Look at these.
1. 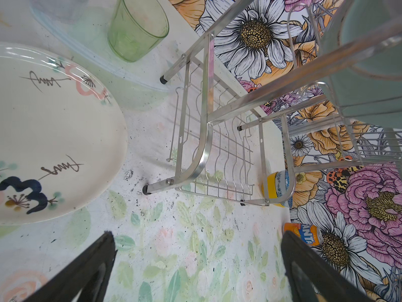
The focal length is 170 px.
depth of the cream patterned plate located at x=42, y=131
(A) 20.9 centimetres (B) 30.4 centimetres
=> (A)
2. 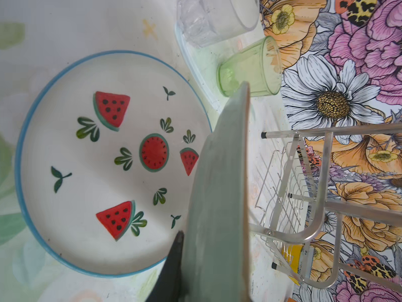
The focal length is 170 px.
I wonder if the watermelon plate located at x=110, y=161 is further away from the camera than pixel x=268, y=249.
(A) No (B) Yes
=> (A)
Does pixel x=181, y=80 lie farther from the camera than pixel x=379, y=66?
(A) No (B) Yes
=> (A)
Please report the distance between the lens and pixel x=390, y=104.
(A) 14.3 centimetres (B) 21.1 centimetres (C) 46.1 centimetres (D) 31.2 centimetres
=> (C)
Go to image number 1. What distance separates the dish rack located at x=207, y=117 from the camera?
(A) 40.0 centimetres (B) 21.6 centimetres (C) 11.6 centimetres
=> (B)
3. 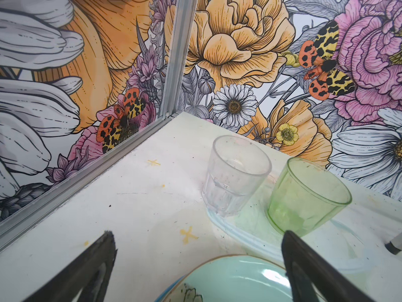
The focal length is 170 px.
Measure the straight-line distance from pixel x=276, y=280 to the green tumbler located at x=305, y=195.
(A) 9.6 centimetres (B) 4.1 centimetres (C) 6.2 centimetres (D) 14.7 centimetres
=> (A)
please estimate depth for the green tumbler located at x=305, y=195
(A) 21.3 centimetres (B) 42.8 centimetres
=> (A)
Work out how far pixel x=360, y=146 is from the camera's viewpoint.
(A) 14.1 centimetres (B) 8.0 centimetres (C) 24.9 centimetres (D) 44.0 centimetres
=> (D)
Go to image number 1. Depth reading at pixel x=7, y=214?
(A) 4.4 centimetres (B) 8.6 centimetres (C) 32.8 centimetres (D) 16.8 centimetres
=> (D)
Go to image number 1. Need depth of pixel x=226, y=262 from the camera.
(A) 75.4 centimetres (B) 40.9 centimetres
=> (B)
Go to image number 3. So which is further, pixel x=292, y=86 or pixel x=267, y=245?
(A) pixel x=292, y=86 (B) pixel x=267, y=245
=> (A)
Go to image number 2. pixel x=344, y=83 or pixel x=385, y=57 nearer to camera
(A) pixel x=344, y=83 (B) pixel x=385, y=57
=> (B)
